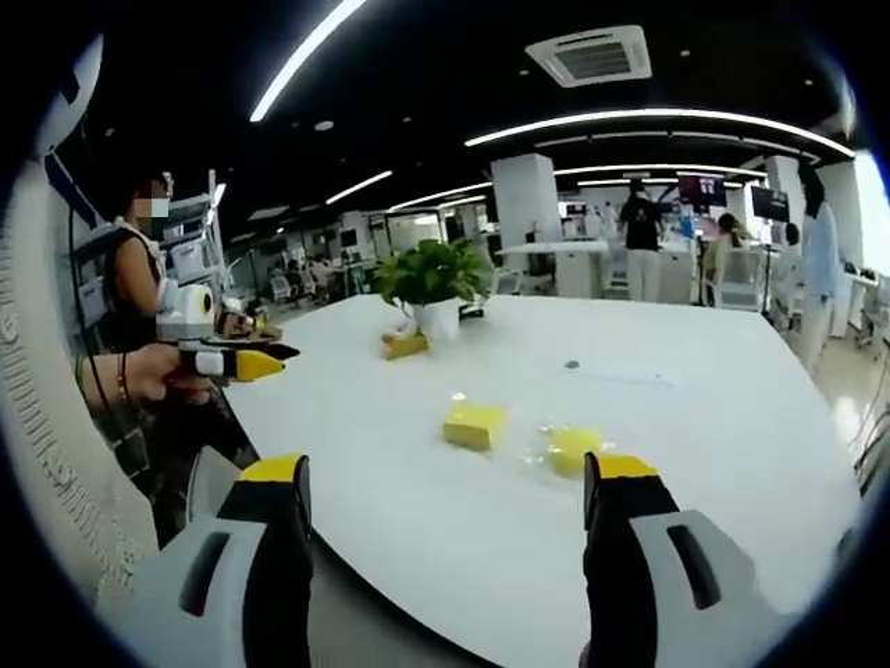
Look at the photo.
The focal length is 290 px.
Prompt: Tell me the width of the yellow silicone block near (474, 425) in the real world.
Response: Approx. 86 mm

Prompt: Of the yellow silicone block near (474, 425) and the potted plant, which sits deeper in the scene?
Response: The potted plant

